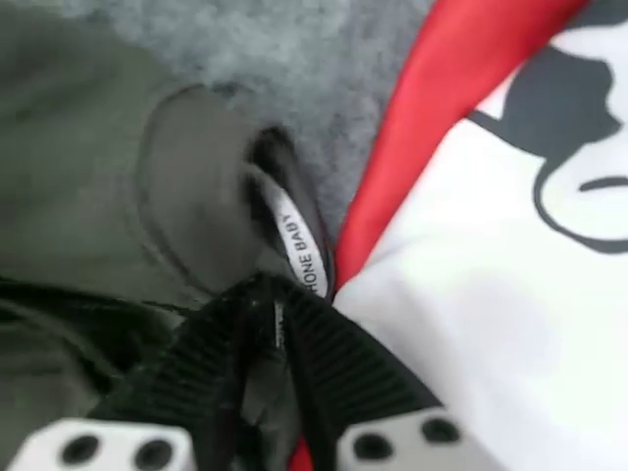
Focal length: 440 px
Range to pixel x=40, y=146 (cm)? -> Approx. 10.8 centimeters
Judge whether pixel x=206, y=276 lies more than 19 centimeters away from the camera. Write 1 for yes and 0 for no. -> 0
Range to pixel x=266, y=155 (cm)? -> Approx. 11.0 centimeters
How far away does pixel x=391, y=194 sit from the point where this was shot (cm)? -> Approx. 10.6 centimeters
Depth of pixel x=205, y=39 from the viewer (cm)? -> Approx. 10.2 centimeters
